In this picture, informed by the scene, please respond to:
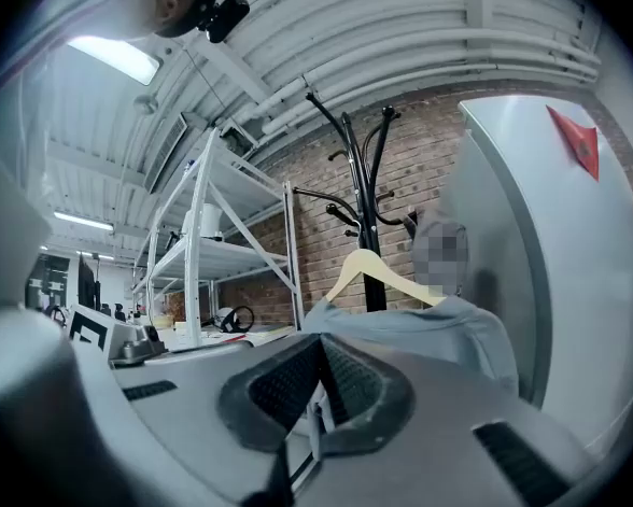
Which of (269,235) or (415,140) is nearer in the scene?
(415,140)

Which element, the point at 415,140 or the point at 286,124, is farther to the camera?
the point at 286,124

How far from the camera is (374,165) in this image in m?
0.316

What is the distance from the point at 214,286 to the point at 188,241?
3.752 ft

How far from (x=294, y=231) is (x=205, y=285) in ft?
4.026

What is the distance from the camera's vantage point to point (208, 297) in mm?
1455

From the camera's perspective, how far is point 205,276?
3.929 ft

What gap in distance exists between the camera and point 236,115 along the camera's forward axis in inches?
41.49

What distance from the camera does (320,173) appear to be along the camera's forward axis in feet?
3.618

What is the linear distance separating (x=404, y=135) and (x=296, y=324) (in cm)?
135.8

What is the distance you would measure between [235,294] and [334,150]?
56.57 inches

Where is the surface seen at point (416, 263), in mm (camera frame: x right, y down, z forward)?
(195, 19, 288)

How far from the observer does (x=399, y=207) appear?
81.1 cm

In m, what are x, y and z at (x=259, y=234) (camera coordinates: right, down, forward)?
(-0.467, -0.161, 1.302)

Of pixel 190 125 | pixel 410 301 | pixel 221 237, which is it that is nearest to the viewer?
pixel 221 237

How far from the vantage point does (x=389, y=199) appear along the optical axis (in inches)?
33.19

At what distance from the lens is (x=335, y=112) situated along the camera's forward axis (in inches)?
43.44
